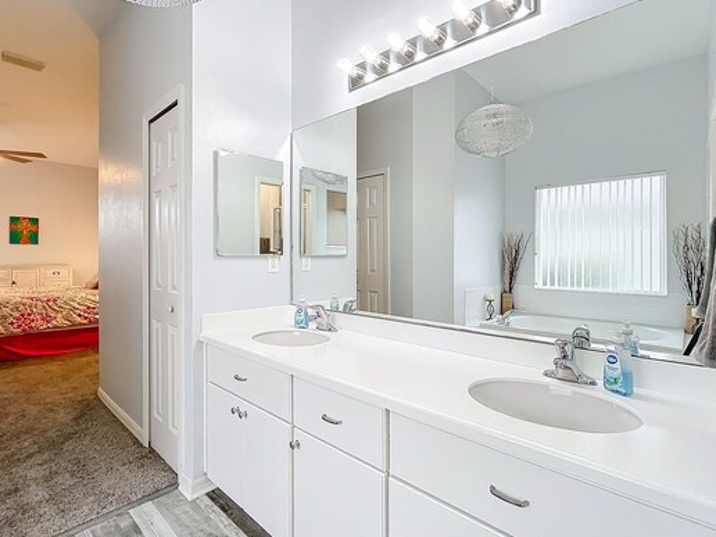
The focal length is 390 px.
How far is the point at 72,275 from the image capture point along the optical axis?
24.5 feet

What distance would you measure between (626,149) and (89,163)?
29.0ft

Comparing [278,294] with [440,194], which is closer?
[440,194]

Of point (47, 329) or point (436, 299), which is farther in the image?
point (47, 329)

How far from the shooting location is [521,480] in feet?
2.86

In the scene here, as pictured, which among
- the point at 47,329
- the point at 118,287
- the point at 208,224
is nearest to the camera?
the point at 208,224

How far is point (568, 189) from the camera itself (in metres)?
1.38

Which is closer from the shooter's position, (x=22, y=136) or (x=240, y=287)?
(x=240, y=287)

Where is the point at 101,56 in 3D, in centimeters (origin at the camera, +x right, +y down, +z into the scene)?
(-209, -173, 314)

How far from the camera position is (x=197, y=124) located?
1.92 metres

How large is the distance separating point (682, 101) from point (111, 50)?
3.56 m

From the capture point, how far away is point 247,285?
84.7 inches

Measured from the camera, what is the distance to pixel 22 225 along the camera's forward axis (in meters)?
6.94

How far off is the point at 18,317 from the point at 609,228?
18.6 feet

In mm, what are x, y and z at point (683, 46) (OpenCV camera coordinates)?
(956, -654, 1128)

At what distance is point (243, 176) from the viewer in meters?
2.10

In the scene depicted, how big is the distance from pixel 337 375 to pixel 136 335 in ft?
6.16

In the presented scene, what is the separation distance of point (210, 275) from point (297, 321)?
1.69 feet

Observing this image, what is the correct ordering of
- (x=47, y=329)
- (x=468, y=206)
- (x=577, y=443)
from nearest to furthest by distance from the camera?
(x=577, y=443) < (x=468, y=206) < (x=47, y=329)

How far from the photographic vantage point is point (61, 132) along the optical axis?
5729 millimetres

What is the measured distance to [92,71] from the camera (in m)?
3.87

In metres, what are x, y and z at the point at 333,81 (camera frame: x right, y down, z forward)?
(-0.13, -1.03, 2.11)

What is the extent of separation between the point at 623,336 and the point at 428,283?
749 millimetres
